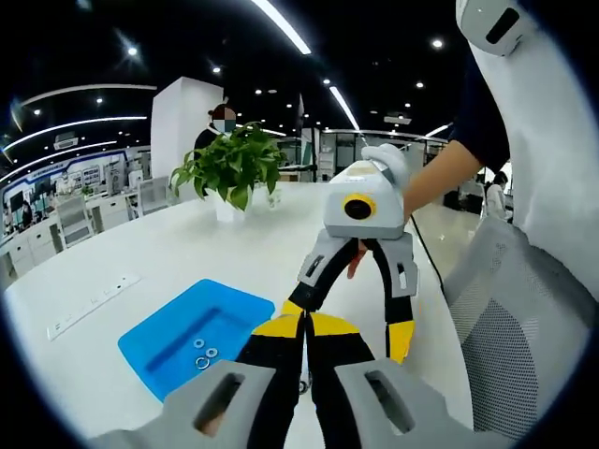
(1) I'm trying to tell which is farther from the camera, the surface at 280,259 or the surface at 362,123.
Solution: the surface at 362,123
(2) Looking at this photo, what's the depth of the surface at 170,368 (millimeters)? Roughly is fine.
Solution: around 144 millimetres
(3) From the camera, how far is the surface at 326,308 (millimeters)? Roughly is fine.
Solution: around 275 millimetres
(4) how far away is the surface at 180,177 from the camera in this shot
(in millimeters) Roughly is fine.
Solution: around 520 millimetres
